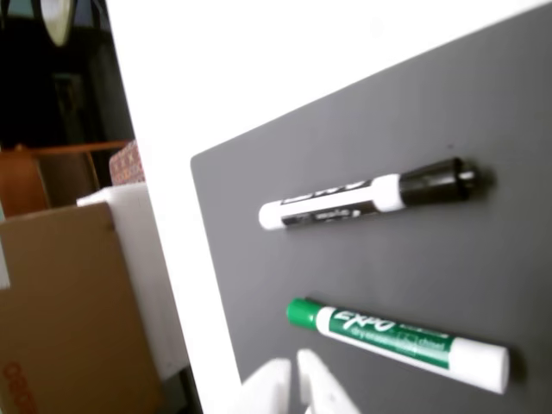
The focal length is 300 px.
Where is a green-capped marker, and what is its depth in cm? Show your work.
Position in the image: (396, 335)
Edges: (290, 303), (509, 372)
Apparent size = sqrt((509 - 290)^2 + (372 - 303)^2) = 230 px
Actual size ≈ 11.7 cm
Depth = focal length * actual size / apparent size = 300 * 11.7 / 230 = 15.3 cm
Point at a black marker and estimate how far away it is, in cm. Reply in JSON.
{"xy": [372, 199], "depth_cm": 14.1}
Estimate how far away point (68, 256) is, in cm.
52.8
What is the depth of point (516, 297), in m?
0.123
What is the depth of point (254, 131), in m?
0.215
